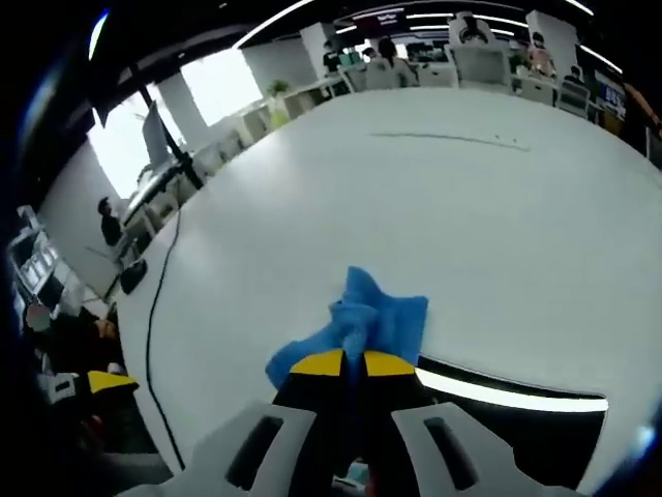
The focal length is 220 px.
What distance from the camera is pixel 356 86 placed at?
1.442 meters

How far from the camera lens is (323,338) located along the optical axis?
0.121 metres

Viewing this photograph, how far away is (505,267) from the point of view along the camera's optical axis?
13.8 centimetres

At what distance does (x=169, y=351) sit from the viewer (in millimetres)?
170

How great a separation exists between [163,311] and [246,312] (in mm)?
163

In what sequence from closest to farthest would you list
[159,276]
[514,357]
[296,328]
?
[514,357] → [296,328] → [159,276]

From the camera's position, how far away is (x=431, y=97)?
525 millimetres

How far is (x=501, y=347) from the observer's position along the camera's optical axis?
0.104m

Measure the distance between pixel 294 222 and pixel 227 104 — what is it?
4.929 m

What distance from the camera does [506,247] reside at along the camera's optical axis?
14.8 centimetres

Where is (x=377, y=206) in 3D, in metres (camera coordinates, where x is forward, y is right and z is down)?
(0.224, 0.036, -0.050)

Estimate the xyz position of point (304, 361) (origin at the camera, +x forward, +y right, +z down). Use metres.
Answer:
(0.091, -0.018, 0.050)

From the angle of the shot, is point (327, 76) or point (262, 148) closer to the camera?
point (262, 148)

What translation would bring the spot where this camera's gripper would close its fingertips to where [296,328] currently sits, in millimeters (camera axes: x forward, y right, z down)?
(30, -47, 2)

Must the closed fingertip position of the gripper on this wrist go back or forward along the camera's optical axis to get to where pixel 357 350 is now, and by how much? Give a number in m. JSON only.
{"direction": "back", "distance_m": 0.027}

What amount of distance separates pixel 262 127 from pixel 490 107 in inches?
172.72

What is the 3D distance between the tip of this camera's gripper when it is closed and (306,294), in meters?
0.067

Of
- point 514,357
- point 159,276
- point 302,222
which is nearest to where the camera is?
point 514,357

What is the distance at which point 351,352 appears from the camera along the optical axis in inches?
3.95

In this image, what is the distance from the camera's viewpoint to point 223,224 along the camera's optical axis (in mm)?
304

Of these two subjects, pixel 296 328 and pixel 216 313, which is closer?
pixel 296 328

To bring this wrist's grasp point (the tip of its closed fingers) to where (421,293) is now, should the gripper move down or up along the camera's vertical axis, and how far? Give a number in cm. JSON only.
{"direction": "up", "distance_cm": 2.7}

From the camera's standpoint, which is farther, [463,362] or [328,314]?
[328,314]

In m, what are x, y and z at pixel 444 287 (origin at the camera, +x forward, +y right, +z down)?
(0.146, 0.074, 0.024)

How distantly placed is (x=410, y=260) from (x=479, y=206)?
10.0 cm

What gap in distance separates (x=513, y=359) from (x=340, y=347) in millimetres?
112

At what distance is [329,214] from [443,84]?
2.485 m
